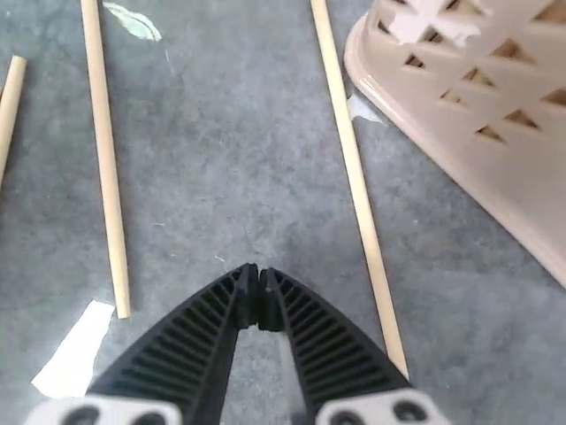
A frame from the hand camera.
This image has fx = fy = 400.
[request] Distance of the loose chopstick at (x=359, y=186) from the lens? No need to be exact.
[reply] Around 15 cm.
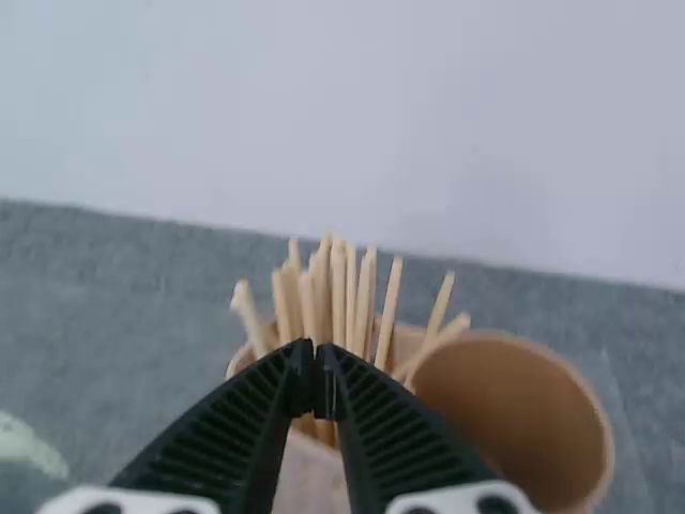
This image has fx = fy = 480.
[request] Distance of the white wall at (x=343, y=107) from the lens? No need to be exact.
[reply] Around 41 cm.
